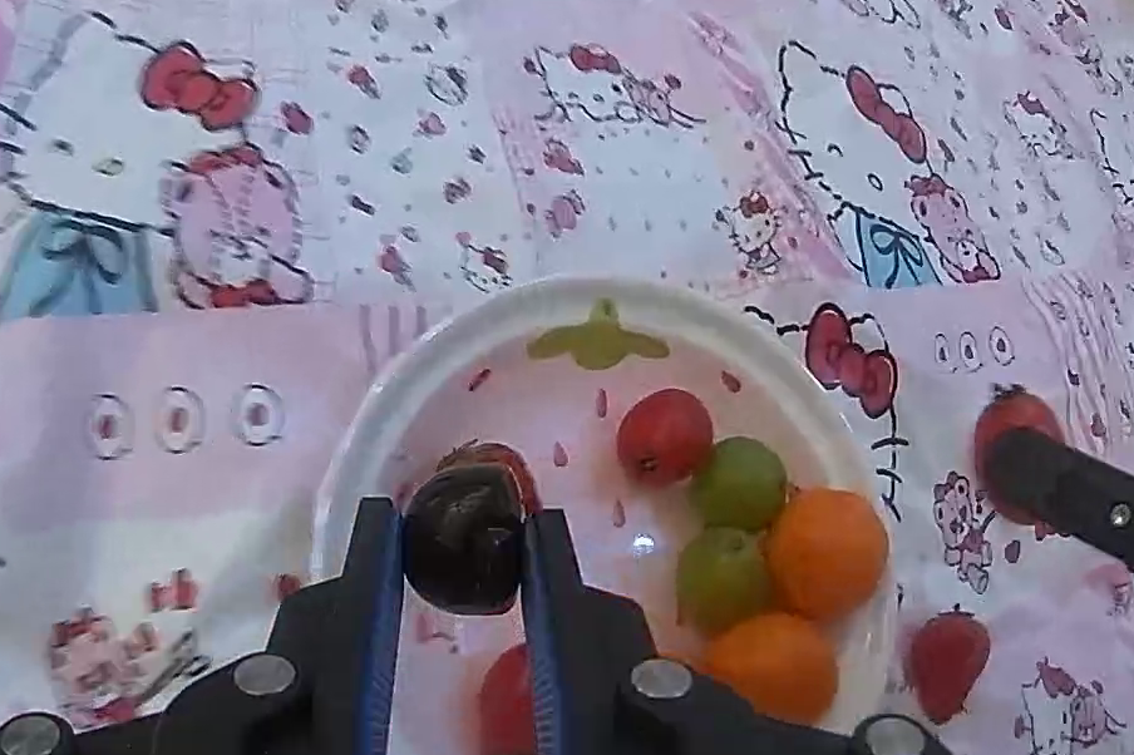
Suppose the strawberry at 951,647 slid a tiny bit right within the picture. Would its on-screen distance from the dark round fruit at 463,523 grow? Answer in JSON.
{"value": "yes"}
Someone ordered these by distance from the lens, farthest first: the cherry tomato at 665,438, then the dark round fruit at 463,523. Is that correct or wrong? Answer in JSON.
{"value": "correct"}
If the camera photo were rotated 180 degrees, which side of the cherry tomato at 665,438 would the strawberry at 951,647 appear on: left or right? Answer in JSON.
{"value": "left"}
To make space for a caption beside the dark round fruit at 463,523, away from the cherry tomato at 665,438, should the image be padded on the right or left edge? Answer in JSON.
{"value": "left"}
